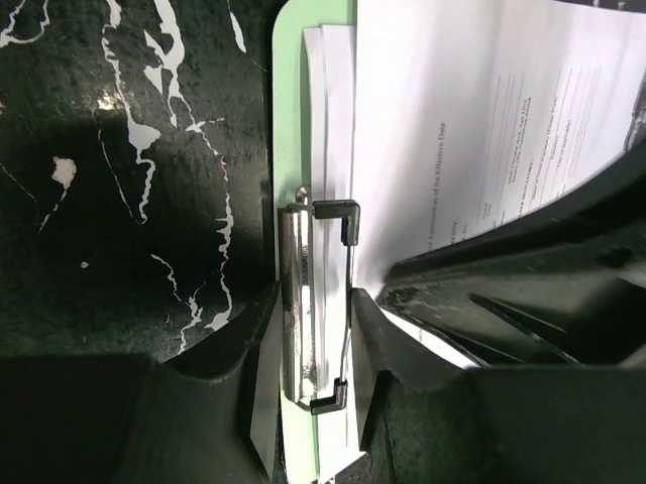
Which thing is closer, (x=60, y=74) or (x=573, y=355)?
(x=60, y=74)

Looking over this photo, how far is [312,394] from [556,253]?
0.357ft

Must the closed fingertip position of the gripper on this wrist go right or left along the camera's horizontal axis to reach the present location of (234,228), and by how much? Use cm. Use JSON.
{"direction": "left", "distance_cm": 2.8}

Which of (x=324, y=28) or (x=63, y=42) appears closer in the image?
(x=63, y=42)

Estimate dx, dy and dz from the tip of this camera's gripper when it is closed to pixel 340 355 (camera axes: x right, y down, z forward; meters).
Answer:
(0.009, 0.028, 0.021)

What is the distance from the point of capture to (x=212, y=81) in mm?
111

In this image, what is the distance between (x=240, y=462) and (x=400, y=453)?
0.093ft

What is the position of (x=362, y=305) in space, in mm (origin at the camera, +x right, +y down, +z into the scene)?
(12, 18, 121)

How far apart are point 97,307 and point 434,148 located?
0.141m

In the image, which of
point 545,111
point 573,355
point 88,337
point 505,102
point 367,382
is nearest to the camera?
point 367,382

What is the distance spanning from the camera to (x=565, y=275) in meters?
0.128

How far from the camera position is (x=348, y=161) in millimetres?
145

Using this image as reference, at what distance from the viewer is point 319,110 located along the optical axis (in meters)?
0.129

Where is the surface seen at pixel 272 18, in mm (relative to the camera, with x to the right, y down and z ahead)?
(-15, -66, 114)

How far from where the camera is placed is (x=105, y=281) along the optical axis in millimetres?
113

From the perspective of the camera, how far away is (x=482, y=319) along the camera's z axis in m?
0.149

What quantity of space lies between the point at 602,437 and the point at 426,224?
0.157 m

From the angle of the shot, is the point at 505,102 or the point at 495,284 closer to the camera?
the point at 495,284

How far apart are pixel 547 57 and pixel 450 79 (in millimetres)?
75

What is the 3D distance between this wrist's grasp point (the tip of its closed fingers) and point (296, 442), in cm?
8.5

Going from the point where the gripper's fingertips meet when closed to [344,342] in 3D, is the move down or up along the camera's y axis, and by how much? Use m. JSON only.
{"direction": "down", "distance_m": 0.023}

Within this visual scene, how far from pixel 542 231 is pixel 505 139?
75 millimetres

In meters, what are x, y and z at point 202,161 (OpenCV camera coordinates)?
(-0.036, -0.025, 0.117)

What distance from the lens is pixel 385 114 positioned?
0.489ft

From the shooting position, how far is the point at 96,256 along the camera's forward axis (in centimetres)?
10.9

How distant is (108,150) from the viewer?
0.332 ft

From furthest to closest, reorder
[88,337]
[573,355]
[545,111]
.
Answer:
[545,111], [573,355], [88,337]
